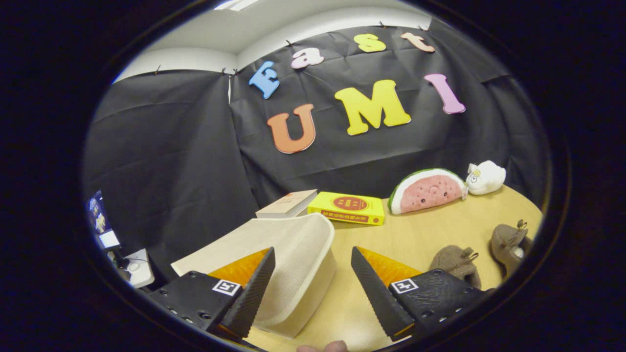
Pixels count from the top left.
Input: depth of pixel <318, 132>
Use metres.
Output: 0.867 m
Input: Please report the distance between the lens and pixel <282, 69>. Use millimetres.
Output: 842 mm
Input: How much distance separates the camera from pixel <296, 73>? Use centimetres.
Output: 81.9 cm
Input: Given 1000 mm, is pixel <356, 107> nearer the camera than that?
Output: yes
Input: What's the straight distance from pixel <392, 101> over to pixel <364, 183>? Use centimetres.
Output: 54.2 cm
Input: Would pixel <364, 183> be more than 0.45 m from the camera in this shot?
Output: yes
